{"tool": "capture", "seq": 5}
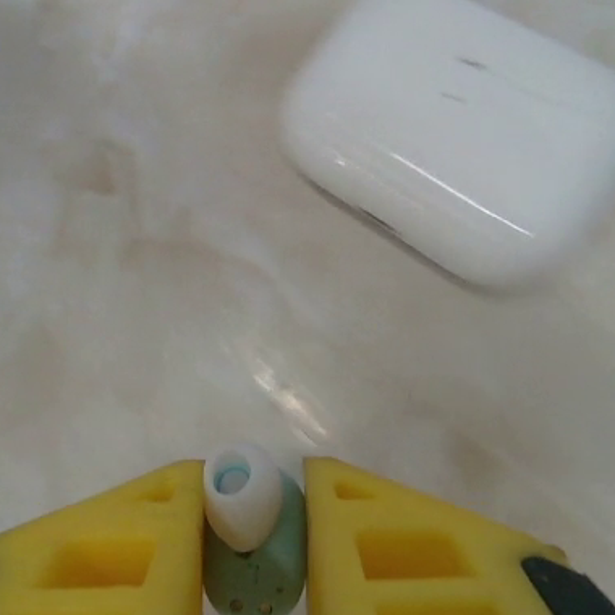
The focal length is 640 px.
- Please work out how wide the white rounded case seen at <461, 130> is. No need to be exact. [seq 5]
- around 0.06 metres
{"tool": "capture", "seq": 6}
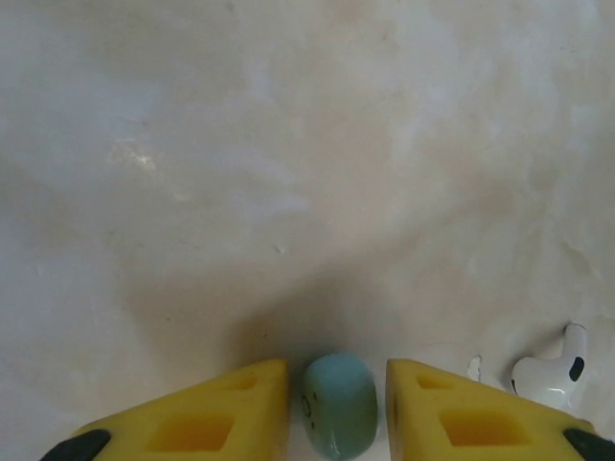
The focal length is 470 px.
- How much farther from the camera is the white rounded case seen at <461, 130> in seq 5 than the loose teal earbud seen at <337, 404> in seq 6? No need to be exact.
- 0.02 metres
